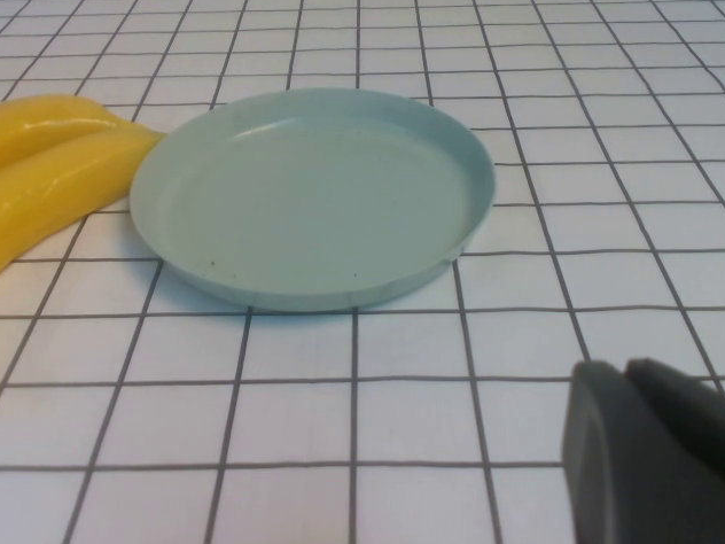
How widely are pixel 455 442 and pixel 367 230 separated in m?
0.138

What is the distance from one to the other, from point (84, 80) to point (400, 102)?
24.2 centimetres

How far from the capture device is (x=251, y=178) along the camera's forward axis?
41.0cm

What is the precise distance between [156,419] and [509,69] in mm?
366

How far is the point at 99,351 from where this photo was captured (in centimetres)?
31.3

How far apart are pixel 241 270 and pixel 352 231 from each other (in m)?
0.063

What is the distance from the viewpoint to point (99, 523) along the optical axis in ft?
0.820

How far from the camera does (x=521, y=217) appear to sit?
381mm

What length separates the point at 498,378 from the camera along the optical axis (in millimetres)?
295

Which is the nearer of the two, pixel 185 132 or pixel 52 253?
pixel 52 253

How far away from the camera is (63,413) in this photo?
288mm

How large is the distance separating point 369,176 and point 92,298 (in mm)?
167

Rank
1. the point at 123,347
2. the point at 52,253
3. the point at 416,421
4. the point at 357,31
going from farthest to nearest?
the point at 357,31
the point at 52,253
the point at 123,347
the point at 416,421

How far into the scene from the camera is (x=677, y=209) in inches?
15.06

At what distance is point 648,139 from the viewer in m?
0.438

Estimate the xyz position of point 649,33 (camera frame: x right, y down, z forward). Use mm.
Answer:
(226, -187, 556)

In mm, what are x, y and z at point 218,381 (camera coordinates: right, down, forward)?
(-62, 47, 298)

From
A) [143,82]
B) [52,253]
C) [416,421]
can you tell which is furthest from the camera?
[143,82]

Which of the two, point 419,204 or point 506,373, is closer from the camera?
point 506,373

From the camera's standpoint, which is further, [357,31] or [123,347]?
[357,31]

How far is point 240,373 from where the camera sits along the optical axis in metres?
0.301

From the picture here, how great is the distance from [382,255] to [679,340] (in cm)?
14.2

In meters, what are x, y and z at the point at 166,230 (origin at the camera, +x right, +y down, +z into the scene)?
(-0.104, -0.022, 0.371)
